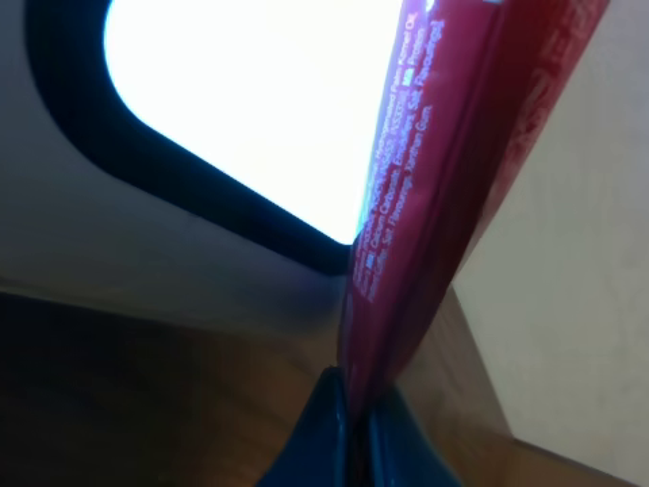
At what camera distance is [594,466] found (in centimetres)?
63.0

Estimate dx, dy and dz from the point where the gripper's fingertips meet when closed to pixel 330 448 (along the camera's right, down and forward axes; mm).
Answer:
(-4, -6, -34)

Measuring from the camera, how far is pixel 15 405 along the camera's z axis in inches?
4.18

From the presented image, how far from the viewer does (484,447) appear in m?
0.56

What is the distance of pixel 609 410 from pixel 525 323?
17.9cm

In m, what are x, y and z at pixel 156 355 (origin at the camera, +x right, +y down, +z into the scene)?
(-0.050, 0.034, 0.135)

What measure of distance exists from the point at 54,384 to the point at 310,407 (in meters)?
0.08

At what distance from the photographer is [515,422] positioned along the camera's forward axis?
633 mm

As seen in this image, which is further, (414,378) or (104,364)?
(414,378)

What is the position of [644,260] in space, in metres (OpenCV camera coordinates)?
(0.163, 0.009, 0.213)

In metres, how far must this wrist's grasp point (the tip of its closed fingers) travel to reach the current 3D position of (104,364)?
0.07

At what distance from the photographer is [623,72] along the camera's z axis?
139 mm

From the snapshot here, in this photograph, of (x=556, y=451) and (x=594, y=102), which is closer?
(x=594, y=102)

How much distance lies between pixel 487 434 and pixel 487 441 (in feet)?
0.05

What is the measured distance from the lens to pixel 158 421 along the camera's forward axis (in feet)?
0.46

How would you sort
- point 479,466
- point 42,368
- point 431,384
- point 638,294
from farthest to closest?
point 479,466 > point 431,384 > point 638,294 > point 42,368

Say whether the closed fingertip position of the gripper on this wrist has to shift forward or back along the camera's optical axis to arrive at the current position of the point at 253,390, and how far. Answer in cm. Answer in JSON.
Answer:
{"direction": "forward", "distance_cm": 7.9}

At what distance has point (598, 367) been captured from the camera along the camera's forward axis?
34.5 cm

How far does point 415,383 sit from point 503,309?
0.09m

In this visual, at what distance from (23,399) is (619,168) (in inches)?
8.42

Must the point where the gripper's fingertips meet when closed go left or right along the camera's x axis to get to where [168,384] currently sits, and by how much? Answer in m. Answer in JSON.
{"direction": "left", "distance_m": 0.054}

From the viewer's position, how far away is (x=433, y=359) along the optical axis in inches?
13.21

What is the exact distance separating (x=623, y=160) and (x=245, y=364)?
169mm

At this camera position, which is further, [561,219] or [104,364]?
[561,219]

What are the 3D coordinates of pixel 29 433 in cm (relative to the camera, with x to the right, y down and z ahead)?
(-7.1, 4.6, 11.0)

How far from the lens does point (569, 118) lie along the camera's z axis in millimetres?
164

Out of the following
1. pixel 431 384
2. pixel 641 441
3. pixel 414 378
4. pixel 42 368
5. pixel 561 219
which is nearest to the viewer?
pixel 42 368
